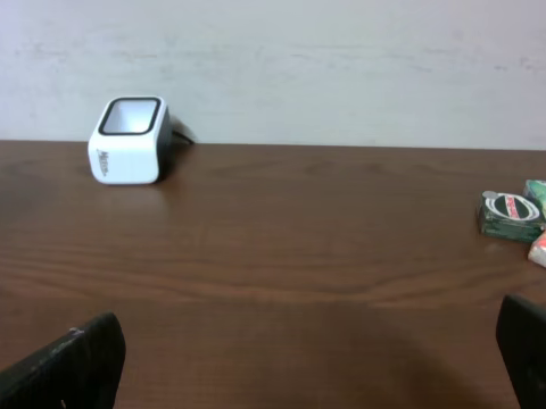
Query: How far is the spot at pixel (196, 26) from me, looking through this camera, in metres? Tell me briefly.
Result: Close to 0.533 m.
Query: How long would a straight line from the spot at pixel (482, 99) to the scanner at (129, 140) be, in metres? Tell me briefly.
Result: About 0.518 m apart.
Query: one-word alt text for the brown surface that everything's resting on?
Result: Table
Query: Compared with the spot at pixel (385, 116), is the scanner at (129, 140) farther from the camera?
Result: no
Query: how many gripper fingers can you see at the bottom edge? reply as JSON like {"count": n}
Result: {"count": 2}
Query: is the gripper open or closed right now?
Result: open, fingers wide apart
Query: How far back is the spot at pixel (476, 58) relative to the spot at pixel (487, 317), as seen by the camera, in metres? Tell me briefly.
Result: The gap is 0.220 m.
